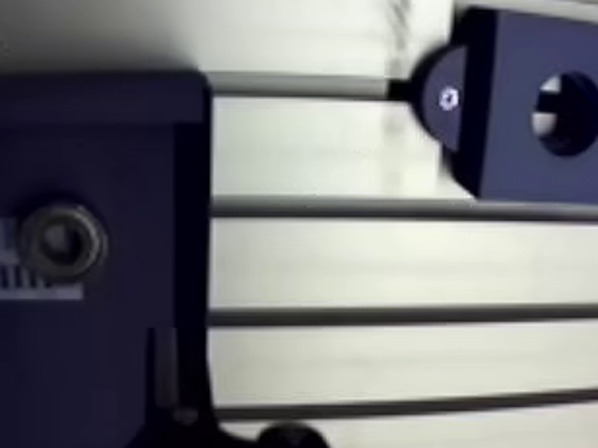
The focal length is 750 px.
<question>Estimate the camera's range to the surface at [525, 185].
a) 292 millimeters
b) 93 millimeters
c) 165 millimeters</question>
<answer>a</answer>
<question>Report the depth difference of the surface at [387, 319] with respect to the surface at [243, 43].
a) 94 millimeters
b) 58 millimeters</question>
<answer>b</answer>
<question>Identify the one closer to the camera: the surface at [447, 348] or the surface at [175, 123].
a) the surface at [175, 123]
b) the surface at [447, 348]</question>
<answer>a</answer>
